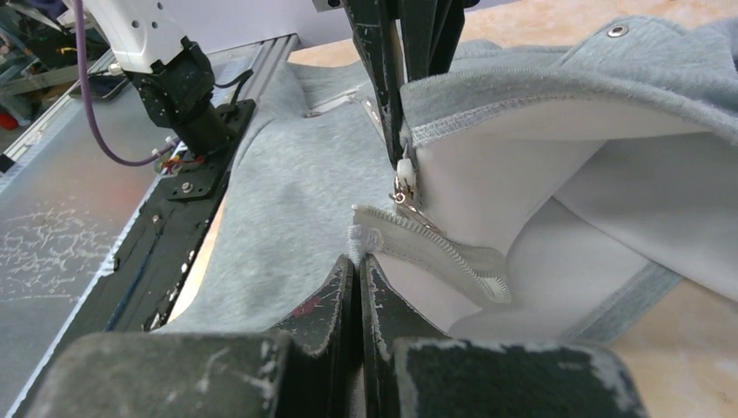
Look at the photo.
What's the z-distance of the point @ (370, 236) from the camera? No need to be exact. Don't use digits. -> Fifteen centimetres
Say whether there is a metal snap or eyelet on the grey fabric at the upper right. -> Yes, a round metal snap or eyelet is on the grey fabric there.
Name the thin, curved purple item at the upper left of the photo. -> It is a purple cable.
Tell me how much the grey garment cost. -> I can't tell what the grey garment cost from this photo.
